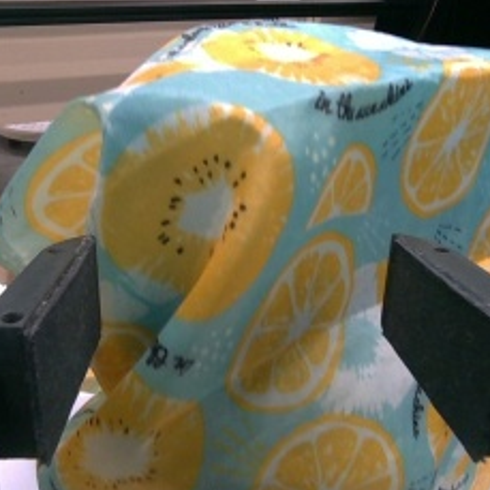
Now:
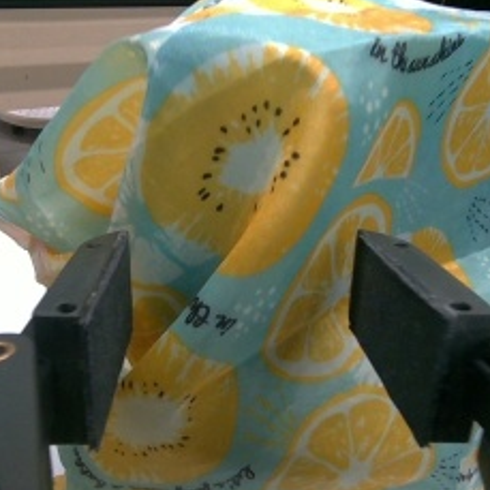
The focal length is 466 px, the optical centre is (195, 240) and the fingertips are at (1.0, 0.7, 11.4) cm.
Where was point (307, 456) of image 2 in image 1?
[275, 485]
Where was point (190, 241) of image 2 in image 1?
[154, 281]
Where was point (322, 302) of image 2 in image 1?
[284, 337]
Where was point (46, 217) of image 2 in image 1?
[20, 256]
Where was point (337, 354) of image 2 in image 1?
[303, 384]
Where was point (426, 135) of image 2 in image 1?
[383, 172]
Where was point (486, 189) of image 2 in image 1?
[451, 216]
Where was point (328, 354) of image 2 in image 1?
[294, 384]
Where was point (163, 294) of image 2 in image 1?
[131, 330]
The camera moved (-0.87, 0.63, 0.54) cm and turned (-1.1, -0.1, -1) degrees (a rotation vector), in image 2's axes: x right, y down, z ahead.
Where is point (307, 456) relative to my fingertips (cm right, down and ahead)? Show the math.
Same point in image 1: (275, 485)
Lens distortion: small
Without the rotation = (275, 485) rotated by (1.1, 0.1, 1) degrees = (271, 475)
Shift in x = 271 - 307 = -36 px
Pixels from centre = 271 - 195 = 76 px
Depth = (focal length × move right - pixels from centre × move ahead) / shift = (466 × (-0.87) - 76 × 0.54) / (-36) = (-405.42 - 41.04) / (-36) = -446.46 / (-36) = 12.4 cm
Right of the camera = (x - centre x) × depth / focal length = (307 - 195) × 12.4 / 466 = 3.0 cm
Down from the camera = (y - centre y) × depth / focal length = (456 - 240) × 12.4 / 466 = 5.7 cm
Offset = (right, down, depth) - fingertips = (3.0, 5.7, 12.4) - (1.0, 0.7, 11.4) = (2.0, 5.0, 1.0) cm
Between the fingers? no
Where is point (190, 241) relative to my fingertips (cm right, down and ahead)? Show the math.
Same point in image 1: (154, 281)
Lens distortion: small
Without the rotation = (154, 281) rotated by (1.1, 0.1, 1) degrees = (154, 271)
Shift in x = 154 - 190 = -36 px
Pixels from centre = 154 - 195 = -41 px
Depth = (focal length × move right - pixels from centre × move ahead) / shift = (466 × (-0.87) - (-41) × 0.54) / (-36) = (-405.42 - (-22.14)) / (-36) = -383.28 / (-36) = 10.6 cm
Right of the camera = (x - centre x) × depth / focal length = (190 - 195) × 10.6 / 466 = -0.1 cm
Down from the camera = (y - centre y) × depth / focal length = (241 - 240) × 10.6 / 466 = 0.0 cm
Offset = (right, down, depth) - fingertips = (-0.1, 0.0, 10.6) - (1.0, 0.7, 11.4) = (-1.1, -0.7, -0.8) cm
Between the fingers? yes
